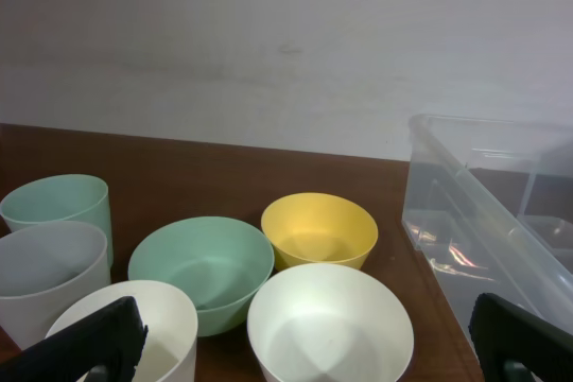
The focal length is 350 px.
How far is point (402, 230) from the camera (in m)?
0.44
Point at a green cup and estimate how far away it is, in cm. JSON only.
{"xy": [68, 196], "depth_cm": 31.1}
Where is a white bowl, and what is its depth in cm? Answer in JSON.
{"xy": [332, 330], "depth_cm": 28.8}
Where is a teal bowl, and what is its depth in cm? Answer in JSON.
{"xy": [207, 255], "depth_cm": 34.8}
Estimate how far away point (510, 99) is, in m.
0.57
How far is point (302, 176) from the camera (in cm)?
54.1
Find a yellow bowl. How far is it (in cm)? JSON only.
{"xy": [320, 229], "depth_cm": 40.9}
